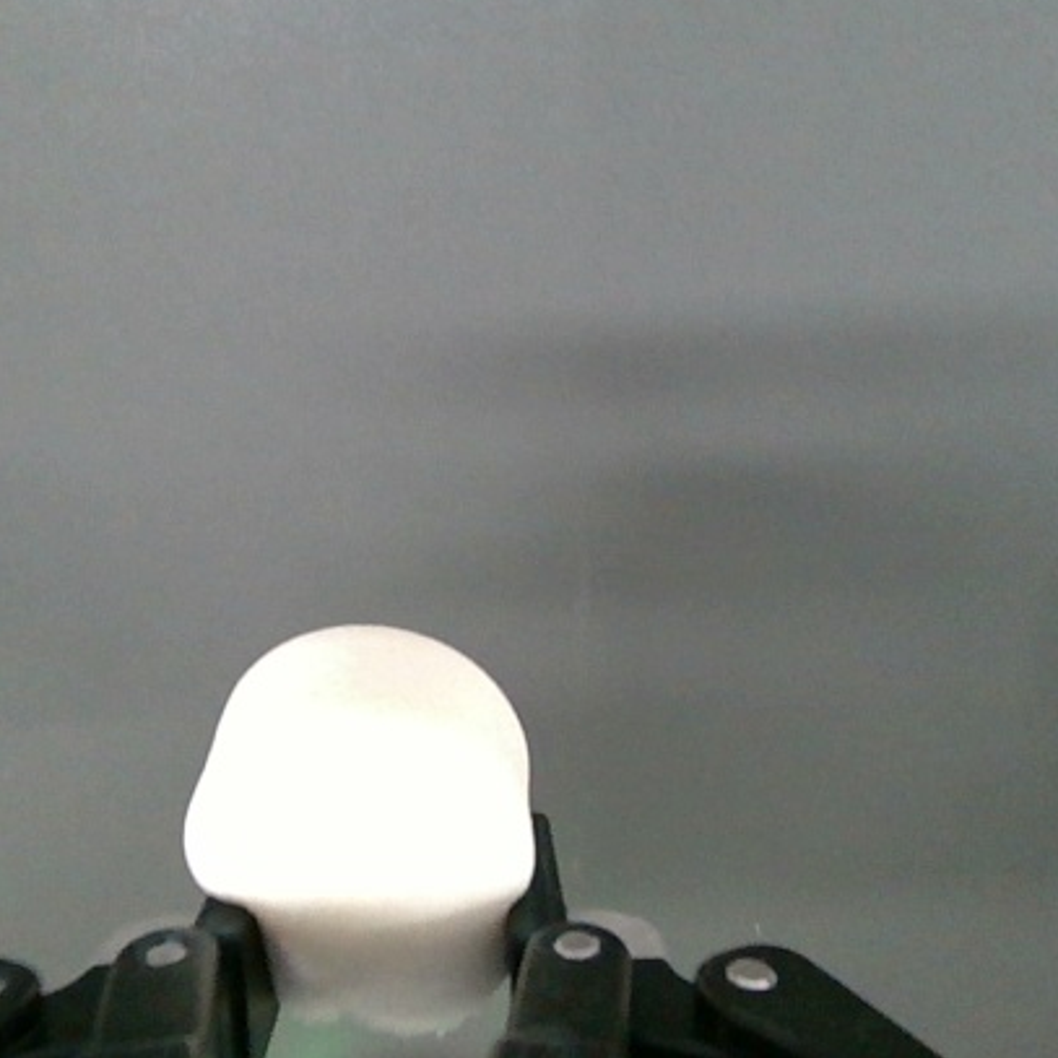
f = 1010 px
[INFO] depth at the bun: 13 cm
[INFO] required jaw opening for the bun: 5 cm
